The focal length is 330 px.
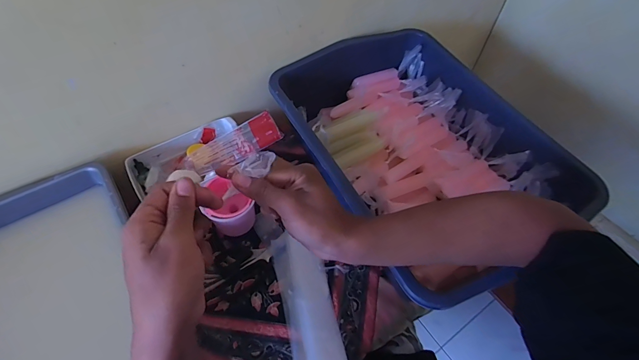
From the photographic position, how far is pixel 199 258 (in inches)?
10.67

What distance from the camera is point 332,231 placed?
1.044 feet

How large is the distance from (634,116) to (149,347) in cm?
109.0

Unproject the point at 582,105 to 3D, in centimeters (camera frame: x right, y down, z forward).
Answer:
(72.9, -20.7, 92.1)

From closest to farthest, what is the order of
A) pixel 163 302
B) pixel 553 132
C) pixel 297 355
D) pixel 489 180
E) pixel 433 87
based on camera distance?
pixel 163 302, pixel 297 355, pixel 489 180, pixel 433 87, pixel 553 132

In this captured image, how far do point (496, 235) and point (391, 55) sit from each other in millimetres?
477

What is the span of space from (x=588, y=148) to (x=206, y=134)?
109.6 centimetres

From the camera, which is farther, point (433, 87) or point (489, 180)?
point (433, 87)

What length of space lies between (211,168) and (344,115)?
0.281m

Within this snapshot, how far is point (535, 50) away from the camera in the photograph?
3.130 ft

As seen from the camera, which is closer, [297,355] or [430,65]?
[297,355]

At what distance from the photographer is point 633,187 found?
0.949m

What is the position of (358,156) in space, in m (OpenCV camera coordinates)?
(0.071, -0.043, 0.603)

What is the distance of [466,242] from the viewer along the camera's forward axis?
14.14 inches

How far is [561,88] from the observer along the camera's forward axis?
3.132 ft

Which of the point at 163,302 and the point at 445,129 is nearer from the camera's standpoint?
the point at 163,302

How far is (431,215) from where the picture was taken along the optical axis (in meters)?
0.348

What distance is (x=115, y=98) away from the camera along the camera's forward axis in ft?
1.590

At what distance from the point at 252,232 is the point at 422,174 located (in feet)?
1.063

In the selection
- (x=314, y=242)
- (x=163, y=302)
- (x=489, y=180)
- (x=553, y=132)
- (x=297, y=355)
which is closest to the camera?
(x=163, y=302)

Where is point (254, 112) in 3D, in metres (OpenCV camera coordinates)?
(-0.120, -0.124, 0.616)

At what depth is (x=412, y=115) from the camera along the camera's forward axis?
64.6cm

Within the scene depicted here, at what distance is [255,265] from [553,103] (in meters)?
1.017
